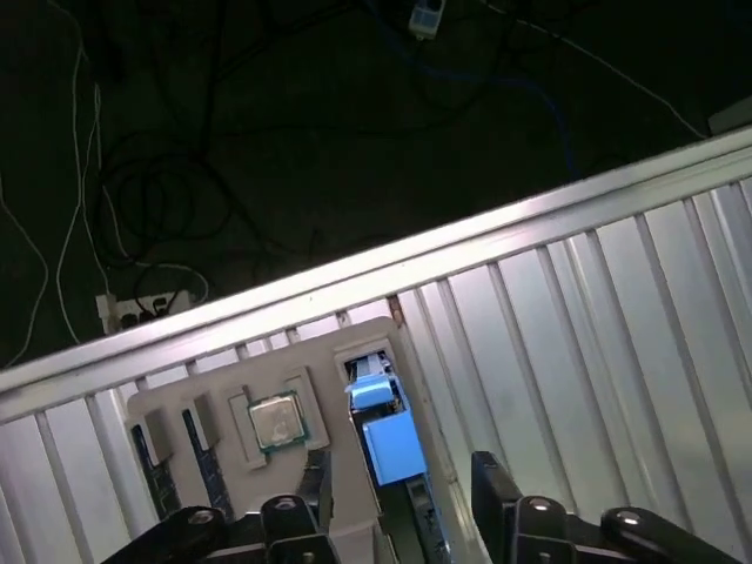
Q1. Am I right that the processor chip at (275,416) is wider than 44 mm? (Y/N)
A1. N

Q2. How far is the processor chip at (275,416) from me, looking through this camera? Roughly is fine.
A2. 33 cm

